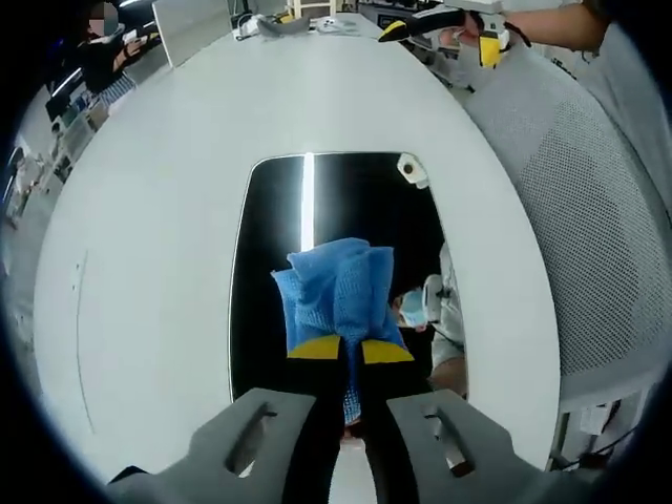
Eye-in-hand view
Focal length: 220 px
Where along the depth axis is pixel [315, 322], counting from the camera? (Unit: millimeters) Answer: The camera is 116 millimetres from pixel [315, 322].
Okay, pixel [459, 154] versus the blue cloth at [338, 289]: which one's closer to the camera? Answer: The blue cloth at [338, 289] sits closer.
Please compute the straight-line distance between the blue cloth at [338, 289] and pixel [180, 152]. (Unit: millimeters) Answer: Around 283 millimetres.
